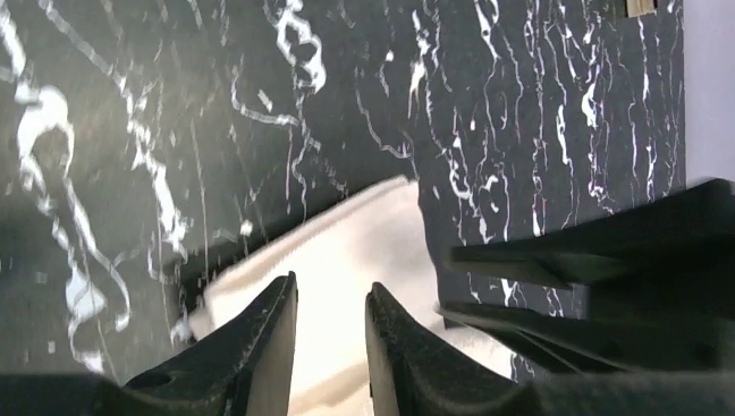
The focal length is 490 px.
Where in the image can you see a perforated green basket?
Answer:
I'd need a view that shows the perforated green basket, and this one doesn't.
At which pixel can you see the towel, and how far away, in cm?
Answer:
x=363, y=240, 28.2 cm
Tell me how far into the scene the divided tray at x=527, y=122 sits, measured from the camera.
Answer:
I can't answer that: there isn't a divided tray in the photo.
